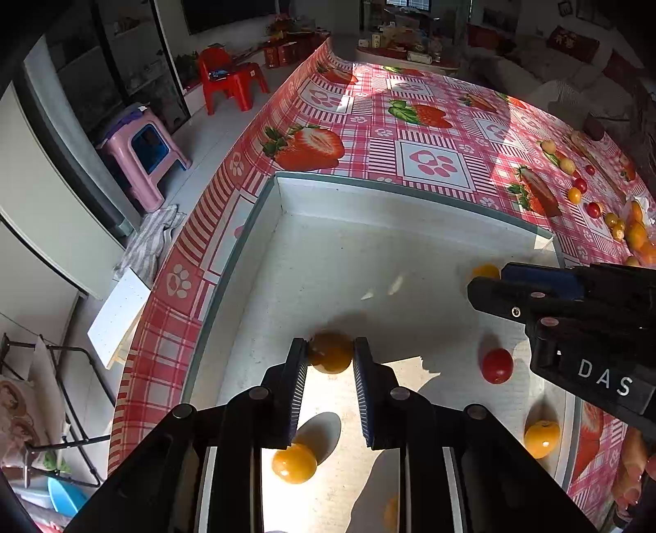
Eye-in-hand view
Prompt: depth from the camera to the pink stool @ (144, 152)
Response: 84.5 centimetres.

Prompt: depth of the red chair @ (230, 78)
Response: 120.3 centimetres.

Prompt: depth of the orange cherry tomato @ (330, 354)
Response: 11.4 centimetres.

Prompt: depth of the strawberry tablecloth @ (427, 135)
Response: 23.9 centimetres.

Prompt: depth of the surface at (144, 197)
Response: 90.5 centimetres.

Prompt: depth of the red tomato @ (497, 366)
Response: 10.7 centimetres.

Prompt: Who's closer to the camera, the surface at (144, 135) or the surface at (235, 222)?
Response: The surface at (235, 222).

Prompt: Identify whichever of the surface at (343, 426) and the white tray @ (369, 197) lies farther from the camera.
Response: The white tray @ (369, 197).

